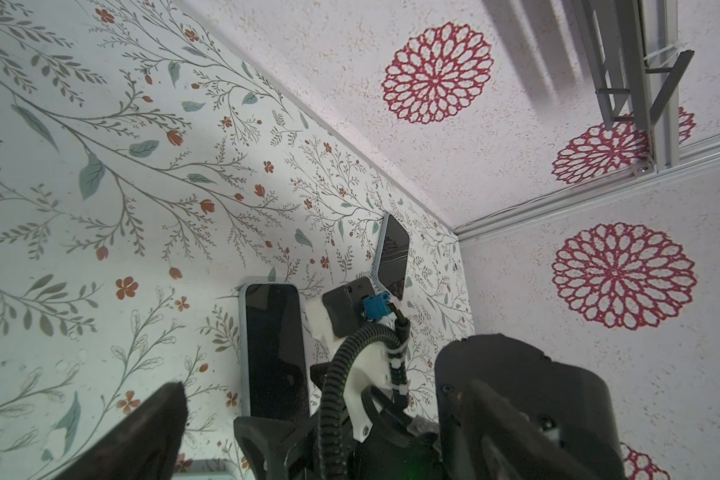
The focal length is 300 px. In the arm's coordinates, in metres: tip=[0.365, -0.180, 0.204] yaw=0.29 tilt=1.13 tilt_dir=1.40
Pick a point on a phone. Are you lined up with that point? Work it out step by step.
Phone: at (270, 307)
Where the gripper would land, going straight down: (135, 398)
Error right in the picture ≈ 0.107 m
Error up in the picture ≈ 0.079 m
Picture right, in the arm's axes = (cos(yaw), sin(yaw)) = (cos(0.29), sin(0.29)) = (0.958, 0.286)
Picture up, in the arm's axes = (-sin(yaw), cos(yaw)) = (-0.286, 0.958)
Move = error right * picture right + error up * picture up = 0.107 * (0.958, 0.286) + 0.079 * (-0.286, 0.958) = (0.080, 0.106) m
New position = tip + move = (0.365, -0.180) + (0.080, 0.106) = (0.445, -0.074) m
Length of the move = sqrt(0.080^2 + 0.106^2) = 0.133 m
Lined up (within 0.02 m)? 0.133 >= 0.02, so no
